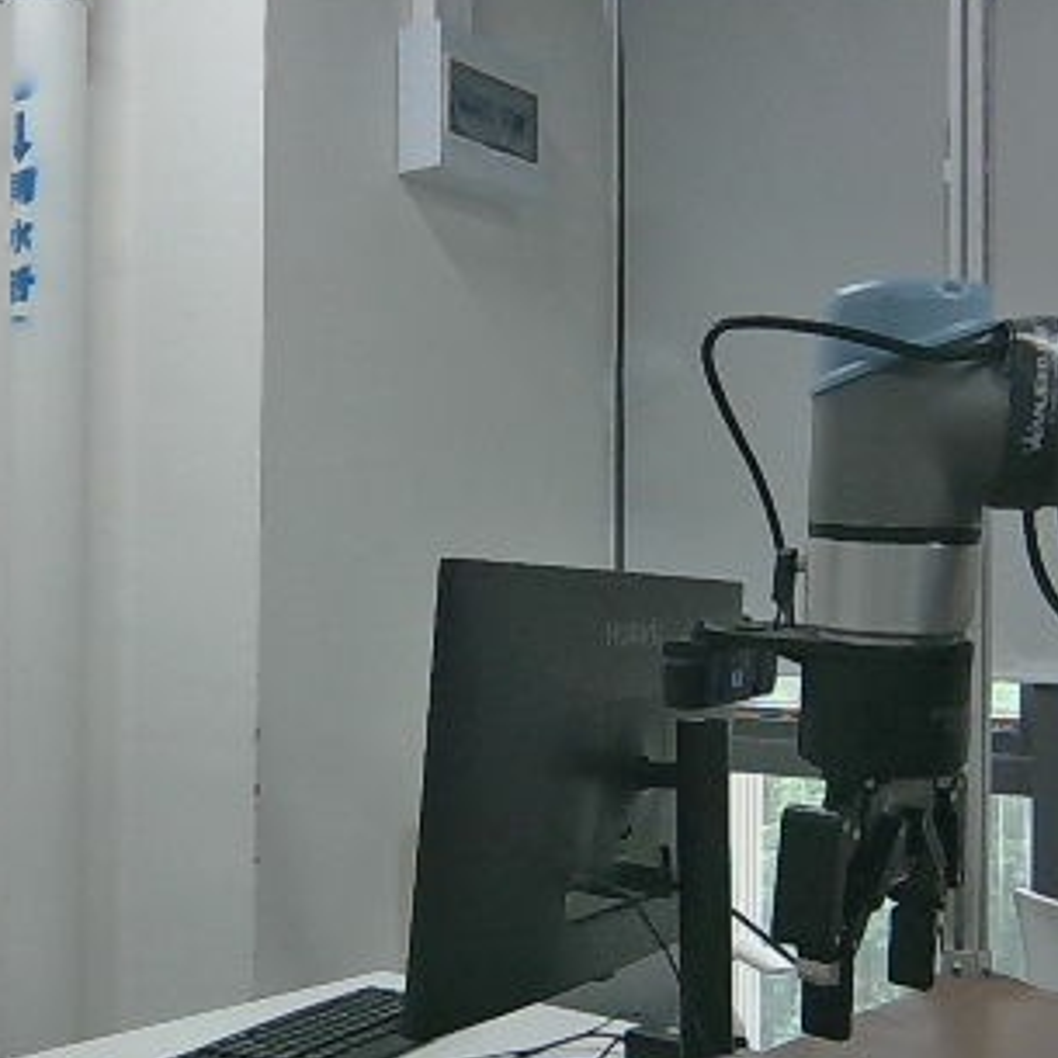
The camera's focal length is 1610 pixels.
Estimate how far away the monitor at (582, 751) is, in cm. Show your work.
Actual size: about 31.9 cm
Opposite edges: (568, 992), (593, 569)
Size in pixels = sqrt((593 - 568)^2 + (992 - 569)^2) = 424 px
Depth = focal length * actual size / size in pixels = 1610 * 31.9 / 424 = 121.1 cm
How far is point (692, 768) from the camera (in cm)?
122.6
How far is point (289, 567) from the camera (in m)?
2.499
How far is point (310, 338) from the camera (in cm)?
254.0
